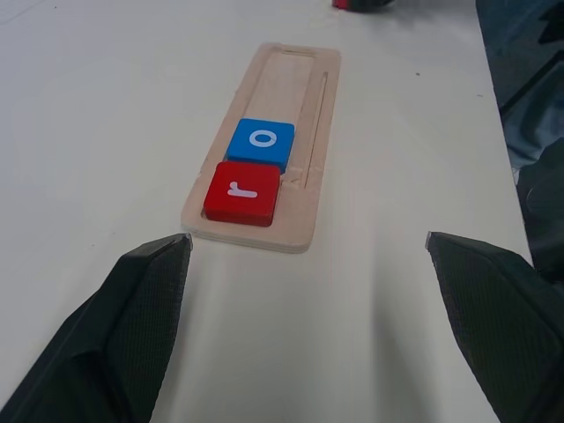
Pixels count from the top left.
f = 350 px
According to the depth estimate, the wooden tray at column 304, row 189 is 0.158 m from the camera.
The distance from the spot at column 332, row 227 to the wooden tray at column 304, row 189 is 0.022 m.
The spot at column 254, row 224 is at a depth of 0.146 m.
